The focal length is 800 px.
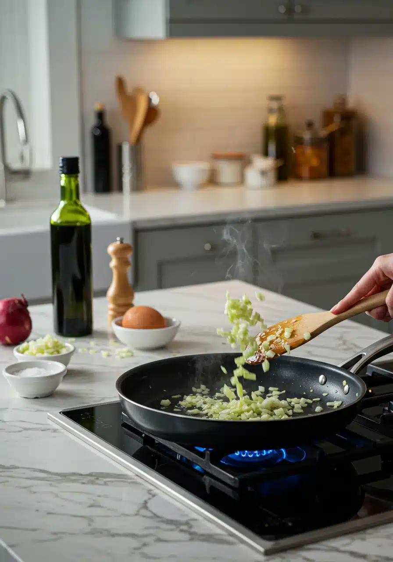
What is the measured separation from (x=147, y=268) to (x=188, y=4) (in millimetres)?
1028

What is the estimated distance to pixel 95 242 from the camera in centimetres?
279

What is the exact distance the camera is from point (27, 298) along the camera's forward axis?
2.72 m

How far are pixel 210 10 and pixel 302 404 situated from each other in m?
2.26

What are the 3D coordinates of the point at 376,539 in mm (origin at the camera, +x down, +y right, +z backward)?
(274, 191, -852)

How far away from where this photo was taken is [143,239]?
9.37 feet

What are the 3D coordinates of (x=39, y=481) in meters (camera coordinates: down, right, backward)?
(0.25, -0.20, -1.00)

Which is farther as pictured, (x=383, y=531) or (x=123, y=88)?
(x=123, y=88)

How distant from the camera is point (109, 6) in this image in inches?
133

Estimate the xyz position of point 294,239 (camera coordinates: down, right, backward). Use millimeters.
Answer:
(-158, 379, -3100)

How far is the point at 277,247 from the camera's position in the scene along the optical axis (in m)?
3.06

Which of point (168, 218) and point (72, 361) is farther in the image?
point (168, 218)

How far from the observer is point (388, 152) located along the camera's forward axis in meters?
3.86

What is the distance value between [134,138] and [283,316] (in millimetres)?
1775

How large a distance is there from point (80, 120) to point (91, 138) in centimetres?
10

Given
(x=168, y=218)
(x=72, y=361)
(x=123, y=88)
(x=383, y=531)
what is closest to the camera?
(x=383, y=531)

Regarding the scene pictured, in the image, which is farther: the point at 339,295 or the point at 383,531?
the point at 339,295

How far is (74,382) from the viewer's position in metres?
1.40

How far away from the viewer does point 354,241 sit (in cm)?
323

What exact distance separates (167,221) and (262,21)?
0.96 meters

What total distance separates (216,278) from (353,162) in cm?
124

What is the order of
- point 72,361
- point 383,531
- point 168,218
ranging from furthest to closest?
point 168,218 > point 72,361 > point 383,531

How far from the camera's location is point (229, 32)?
10.3 feet
